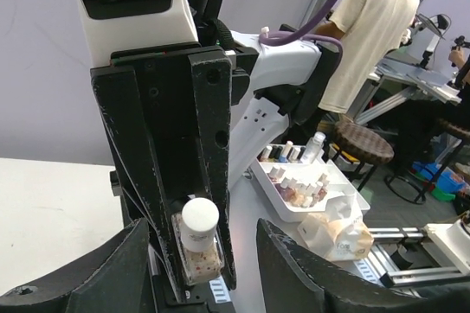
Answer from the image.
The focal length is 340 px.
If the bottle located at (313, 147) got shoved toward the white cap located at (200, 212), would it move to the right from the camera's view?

no

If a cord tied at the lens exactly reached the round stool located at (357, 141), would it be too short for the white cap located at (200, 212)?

no

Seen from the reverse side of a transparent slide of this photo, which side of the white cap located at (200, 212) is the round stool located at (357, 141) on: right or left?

left

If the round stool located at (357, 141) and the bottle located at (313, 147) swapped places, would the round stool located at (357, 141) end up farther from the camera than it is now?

no

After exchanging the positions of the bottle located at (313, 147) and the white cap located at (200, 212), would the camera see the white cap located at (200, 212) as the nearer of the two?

no

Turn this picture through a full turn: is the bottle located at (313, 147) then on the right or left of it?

right

